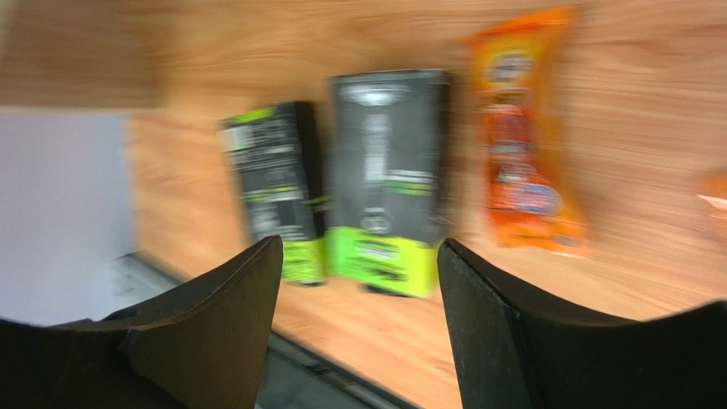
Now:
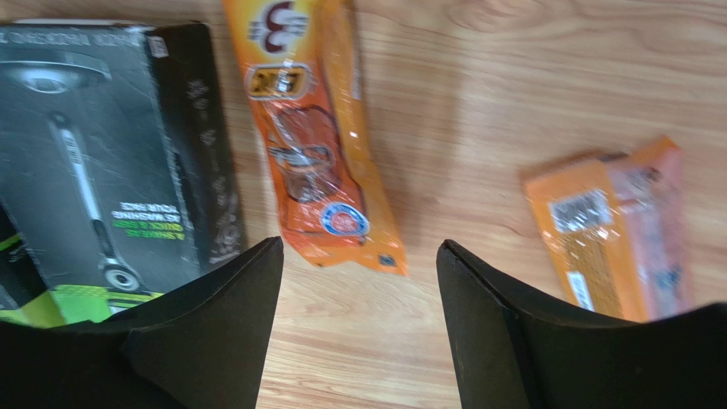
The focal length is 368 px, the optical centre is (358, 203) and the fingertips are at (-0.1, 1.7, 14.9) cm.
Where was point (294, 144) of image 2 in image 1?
[507, 141]
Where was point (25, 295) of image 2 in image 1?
[318, 232]
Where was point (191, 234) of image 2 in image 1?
[434, 193]
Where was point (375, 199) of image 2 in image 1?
[564, 185]
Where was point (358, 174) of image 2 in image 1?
[553, 169]
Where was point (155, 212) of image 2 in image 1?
[417, 176]
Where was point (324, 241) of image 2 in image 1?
[517, 218]
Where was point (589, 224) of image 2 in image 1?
out of view
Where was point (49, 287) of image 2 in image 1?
[328, 228]
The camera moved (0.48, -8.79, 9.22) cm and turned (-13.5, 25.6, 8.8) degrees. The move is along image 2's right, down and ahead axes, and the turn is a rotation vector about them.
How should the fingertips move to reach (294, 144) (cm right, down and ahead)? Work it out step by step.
Same point in image 1: (507, 141)
Lens distortion: small
Without the rotation = (507, 141) rotated by (13.5, -25.6, -8.8) degrees = (321, 43)
Parallax in y = 43 - 144 = -101 px
Pixels from centre = 43 - 203 = -160 px
Depth = (focal length * move down - pixels from centre * move ahead) / parallax = (368 * (-8.79) - (-160) * 9.22) / (-101) = (-3234.72 - (-1475.2)) / (-101) = -1759.52 / (-101) = 17.4 cm
Right of the camera = (x - centre x) * depth / focal length = (294 - 358) * 17.4 / 368 = -3.0 cm
Down from the camera = (y - centre y) * depth / focal length = (144 - 203) * 17.4 / 368 = -2.8 cm
Offset = (right, down, depth) - fingertips = (-3.0, -2.8, 17.4) - (-0.1, 1.7, 14.9) = (-2.9, -4.5, 2.5) cm
Between the fingers? no
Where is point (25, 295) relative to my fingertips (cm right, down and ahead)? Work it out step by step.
Same point in image 1: (318, 232)
Lens distortion: small
Without the rotation = (318, 232) rotated by (13.5, -25.6, -8.8) degrees = (127, 162)
Parallax in y = 162 - 295 = -133 px
Pixels from centre = 162 - 203 = -41 px
Depth = (focal length * move down - pixels from centre * move ahead) / parallax = (368 * (-8.79) - (-41) * 9.22) / (-133) = (-3234.72 - (-378.02)) / (-133) = -2856.7 / (-133) = 21.5 cm
Right of the camera ≈ -19.7 cm
Down from the camera ≈ 5.5 cm
Offset = (right, down, depth) - fingertips = (-19.7, 5.5, 21.5) - (-0.1, 1.7, 14.9) = (-19.6, 3.8, 6.6) cm
Between the fingers? no
